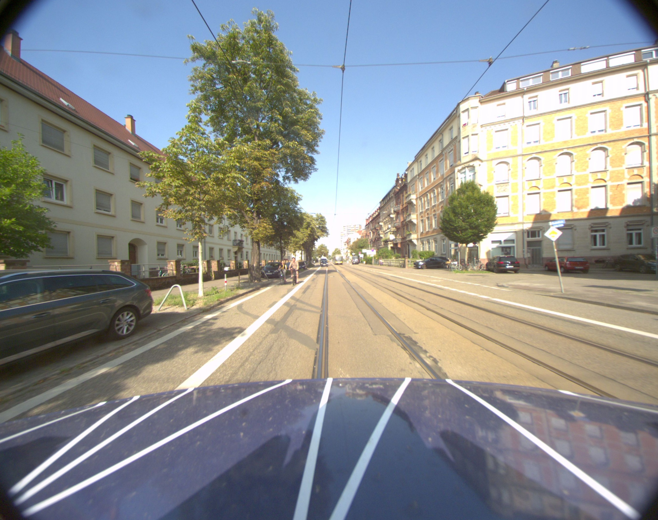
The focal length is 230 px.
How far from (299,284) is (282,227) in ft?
39.9

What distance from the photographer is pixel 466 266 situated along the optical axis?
934 inches

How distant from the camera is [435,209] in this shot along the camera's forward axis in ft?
119

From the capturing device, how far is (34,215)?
8.25 metres

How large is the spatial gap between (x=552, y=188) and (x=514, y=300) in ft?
82.3

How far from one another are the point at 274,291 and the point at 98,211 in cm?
1363

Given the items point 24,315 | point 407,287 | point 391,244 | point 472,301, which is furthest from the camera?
point 391,244

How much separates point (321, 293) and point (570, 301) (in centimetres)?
931

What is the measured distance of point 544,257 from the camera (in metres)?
25.1

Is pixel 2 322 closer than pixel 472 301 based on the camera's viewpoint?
Yes

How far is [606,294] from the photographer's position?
905 centimetres

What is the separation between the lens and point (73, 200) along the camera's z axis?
45.2 ft

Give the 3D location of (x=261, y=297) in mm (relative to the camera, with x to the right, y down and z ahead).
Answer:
(-3157, 1621, 10670)

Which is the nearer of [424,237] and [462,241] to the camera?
[462,241]

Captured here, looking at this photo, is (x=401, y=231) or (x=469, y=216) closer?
(x=469, y=216)

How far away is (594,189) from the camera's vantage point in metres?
23.7

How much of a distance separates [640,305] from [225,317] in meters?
12.8

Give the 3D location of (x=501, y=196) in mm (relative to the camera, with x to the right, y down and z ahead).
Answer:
(19473, -7534, 26302)

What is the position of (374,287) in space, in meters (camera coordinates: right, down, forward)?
(2.53, 1.41, 13.37)

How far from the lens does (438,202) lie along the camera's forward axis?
34.9 metres

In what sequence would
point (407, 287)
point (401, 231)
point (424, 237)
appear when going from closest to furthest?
point (407, 287) → point (424, 237) → point (401, 231)

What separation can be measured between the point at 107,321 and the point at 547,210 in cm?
3510

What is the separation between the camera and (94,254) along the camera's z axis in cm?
1495
